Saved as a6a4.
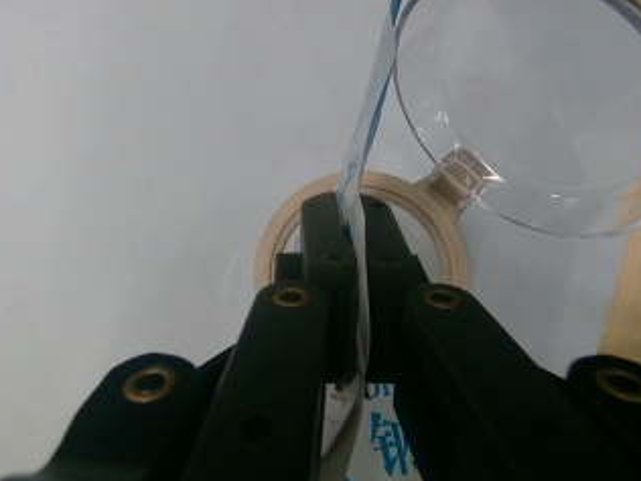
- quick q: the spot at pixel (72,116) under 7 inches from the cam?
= no
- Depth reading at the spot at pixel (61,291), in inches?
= 10.5
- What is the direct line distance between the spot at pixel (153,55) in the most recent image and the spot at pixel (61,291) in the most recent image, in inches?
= 6.3
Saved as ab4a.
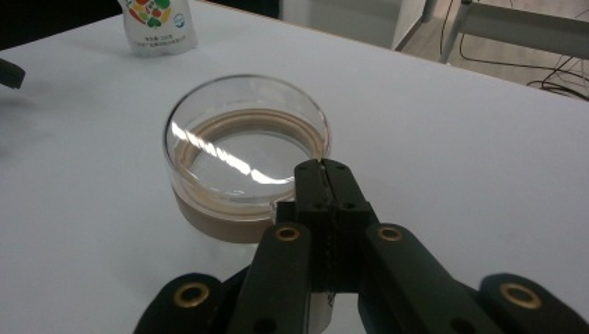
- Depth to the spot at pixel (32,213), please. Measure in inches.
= 9.3
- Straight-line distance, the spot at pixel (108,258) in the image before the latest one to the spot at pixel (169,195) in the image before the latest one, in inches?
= 2.1
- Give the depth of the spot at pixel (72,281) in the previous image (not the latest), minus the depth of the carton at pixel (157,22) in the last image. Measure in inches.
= -4.8
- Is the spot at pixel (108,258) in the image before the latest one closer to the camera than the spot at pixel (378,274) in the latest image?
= no
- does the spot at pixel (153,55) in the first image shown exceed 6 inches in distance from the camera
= yes
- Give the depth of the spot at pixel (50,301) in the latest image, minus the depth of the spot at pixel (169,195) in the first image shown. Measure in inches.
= -3.2
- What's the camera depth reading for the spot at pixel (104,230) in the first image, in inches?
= 10.6
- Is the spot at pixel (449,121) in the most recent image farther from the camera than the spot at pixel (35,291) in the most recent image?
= yes
